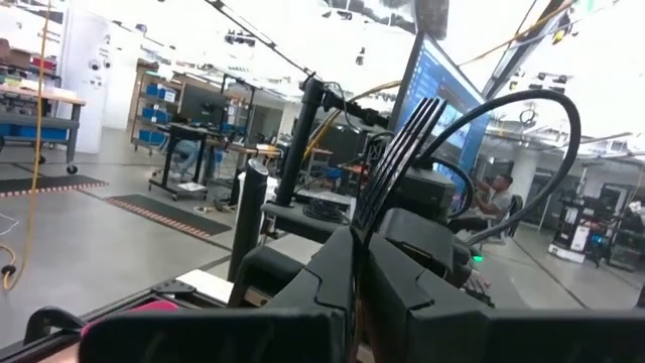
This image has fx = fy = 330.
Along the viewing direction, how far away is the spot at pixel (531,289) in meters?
3.73
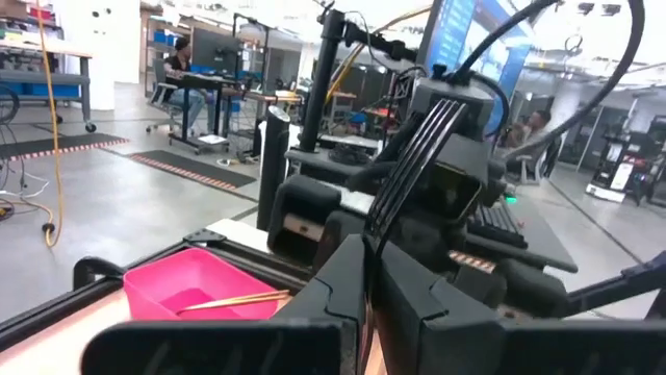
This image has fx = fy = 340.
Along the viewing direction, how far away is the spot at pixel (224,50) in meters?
4.11
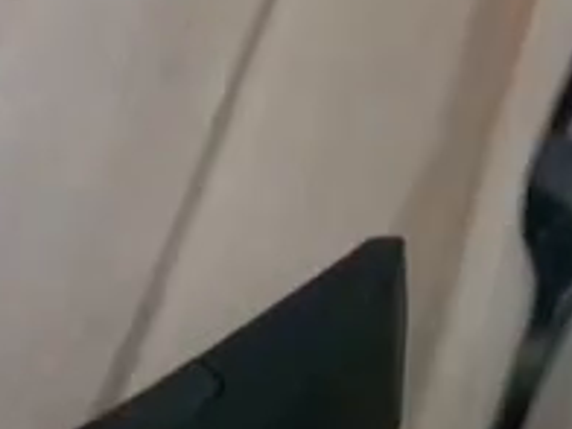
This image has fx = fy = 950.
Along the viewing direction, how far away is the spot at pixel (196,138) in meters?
0.16
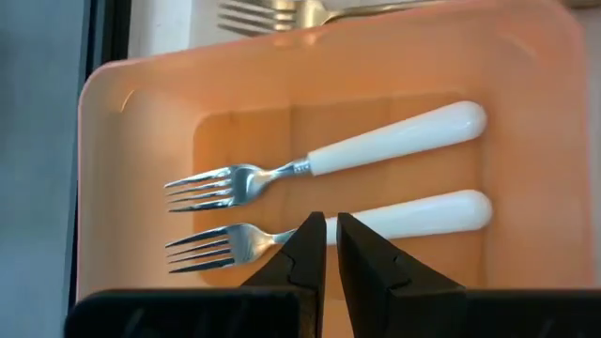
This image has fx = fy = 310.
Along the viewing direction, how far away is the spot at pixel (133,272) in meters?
0.15
